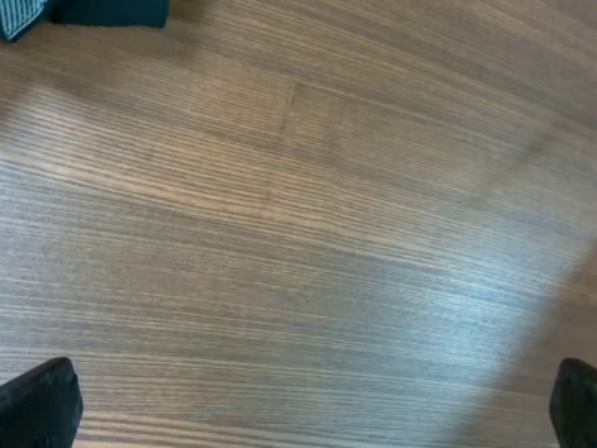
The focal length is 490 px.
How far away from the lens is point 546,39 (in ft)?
1.307

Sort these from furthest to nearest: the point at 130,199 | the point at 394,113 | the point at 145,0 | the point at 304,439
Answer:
1. the point at 394,113
2. the point at 304,439
3. the point at 130,199
4. the point at 145,0

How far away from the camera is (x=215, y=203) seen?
0.300 meters

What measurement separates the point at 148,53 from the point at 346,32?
134 millimetres

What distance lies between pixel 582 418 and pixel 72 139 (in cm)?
27.0

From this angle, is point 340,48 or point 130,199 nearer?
point 130,199

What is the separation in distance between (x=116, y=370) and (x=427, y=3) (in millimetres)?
327

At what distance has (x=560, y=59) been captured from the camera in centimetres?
40.2

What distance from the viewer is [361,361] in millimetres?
330

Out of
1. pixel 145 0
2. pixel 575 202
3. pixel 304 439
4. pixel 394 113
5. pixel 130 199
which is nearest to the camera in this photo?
pixel 145 0

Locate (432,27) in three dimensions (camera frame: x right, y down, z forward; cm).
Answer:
(10.1, -14.8, 35.8)

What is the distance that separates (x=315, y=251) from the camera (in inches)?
12.63

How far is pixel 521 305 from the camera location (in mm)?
379

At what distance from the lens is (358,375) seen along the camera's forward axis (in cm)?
32.9

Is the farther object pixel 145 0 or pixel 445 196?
pixel 445 196

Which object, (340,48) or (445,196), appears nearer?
(340,48)

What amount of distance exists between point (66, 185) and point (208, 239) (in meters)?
0.083

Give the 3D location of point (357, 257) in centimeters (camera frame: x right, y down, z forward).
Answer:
(4.0, 2.3, 33.1)

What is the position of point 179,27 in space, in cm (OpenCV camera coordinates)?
(-7.2, -11.9, 29.5)

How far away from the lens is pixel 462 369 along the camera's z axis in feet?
1.177

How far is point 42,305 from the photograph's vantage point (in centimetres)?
26.7

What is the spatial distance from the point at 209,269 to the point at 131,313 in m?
0.050

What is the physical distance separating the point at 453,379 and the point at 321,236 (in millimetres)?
148
